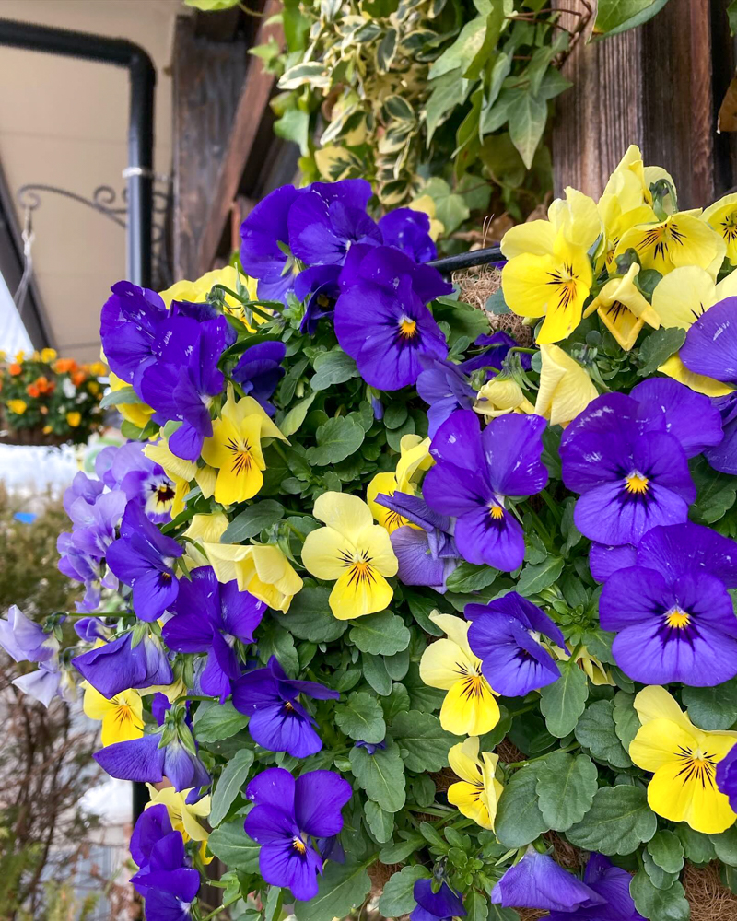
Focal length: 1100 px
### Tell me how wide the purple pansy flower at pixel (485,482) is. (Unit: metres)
0.039

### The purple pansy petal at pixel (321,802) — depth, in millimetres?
380

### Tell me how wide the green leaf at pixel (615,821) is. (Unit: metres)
0.023

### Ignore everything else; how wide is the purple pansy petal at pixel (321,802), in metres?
0.018

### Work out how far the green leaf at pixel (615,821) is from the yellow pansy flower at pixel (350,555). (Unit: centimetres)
12.5

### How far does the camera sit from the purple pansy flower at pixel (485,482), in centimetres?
35.9

